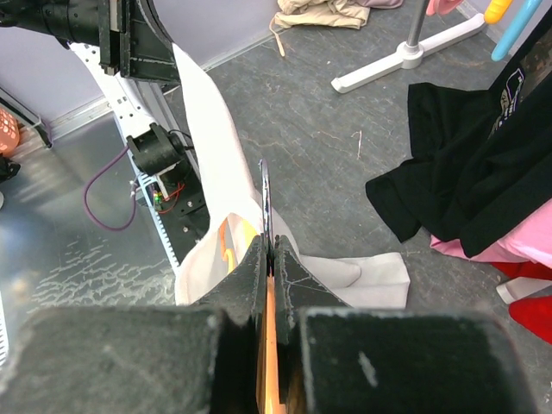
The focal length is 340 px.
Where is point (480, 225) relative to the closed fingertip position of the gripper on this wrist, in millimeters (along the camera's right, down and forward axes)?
(251, 4, 256)

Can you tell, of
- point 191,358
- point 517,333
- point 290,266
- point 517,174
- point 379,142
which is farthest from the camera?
point 379,142

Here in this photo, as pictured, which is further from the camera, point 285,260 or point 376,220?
point 376,220

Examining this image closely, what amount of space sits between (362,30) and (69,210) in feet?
2.577

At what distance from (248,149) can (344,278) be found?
334 mm

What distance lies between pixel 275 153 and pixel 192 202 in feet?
0.649

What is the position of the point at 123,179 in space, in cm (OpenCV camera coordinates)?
(-33.2, -6.2, 73.2)

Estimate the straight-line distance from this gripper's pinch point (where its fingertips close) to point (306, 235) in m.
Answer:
0.484

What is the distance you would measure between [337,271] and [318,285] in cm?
49.2

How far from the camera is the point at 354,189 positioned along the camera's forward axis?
65.0 centimetres

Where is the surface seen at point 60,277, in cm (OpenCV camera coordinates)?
(-42.7, 13.8, 66.3)

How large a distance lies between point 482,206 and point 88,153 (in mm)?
792

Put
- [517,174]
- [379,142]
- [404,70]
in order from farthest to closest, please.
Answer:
[404,70], [379,142], [517,174]

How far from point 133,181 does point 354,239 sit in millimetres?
477

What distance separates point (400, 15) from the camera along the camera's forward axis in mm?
801

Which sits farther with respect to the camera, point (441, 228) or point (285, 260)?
point (441, 228)

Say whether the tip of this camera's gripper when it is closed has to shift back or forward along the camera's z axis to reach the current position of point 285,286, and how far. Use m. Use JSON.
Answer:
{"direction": "back", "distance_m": 0.061}

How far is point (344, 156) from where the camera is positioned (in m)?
0.679

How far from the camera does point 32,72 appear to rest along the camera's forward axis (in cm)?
71.0

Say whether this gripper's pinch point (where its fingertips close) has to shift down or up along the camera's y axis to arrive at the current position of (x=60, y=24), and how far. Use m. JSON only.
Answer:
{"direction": "up", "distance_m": 0.205}

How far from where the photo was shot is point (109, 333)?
1.29 inches

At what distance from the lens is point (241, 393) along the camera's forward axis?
1.96 inches

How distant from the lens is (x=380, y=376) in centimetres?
3.1

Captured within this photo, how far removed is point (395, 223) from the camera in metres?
0.607

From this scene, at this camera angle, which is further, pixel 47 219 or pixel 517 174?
pixel 47 219

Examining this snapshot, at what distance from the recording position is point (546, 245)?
34.7cm

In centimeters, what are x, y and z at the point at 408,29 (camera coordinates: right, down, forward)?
(31.1, -41.8, 78.1)
